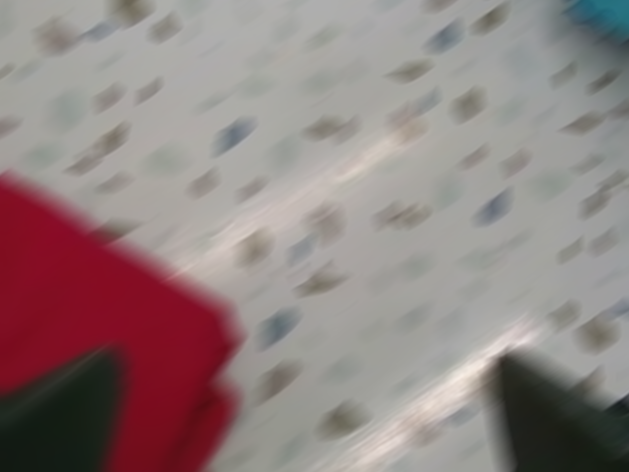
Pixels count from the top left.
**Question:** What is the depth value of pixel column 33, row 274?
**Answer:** Pixel column 33, row 274 sits about 30.0 cm away.

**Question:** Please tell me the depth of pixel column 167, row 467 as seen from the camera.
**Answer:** Estimated at 28.5 cm.

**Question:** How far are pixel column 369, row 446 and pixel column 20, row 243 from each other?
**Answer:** Somewhere around 19.4 cm.

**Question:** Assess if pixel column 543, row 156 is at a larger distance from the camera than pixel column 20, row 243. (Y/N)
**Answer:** Y.

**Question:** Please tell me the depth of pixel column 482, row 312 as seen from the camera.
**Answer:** Somewhere near 33.5 cm.

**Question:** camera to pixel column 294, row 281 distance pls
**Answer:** Roughly 32.6 cm.

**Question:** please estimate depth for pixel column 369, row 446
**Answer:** Estimated at 31.3 cm.

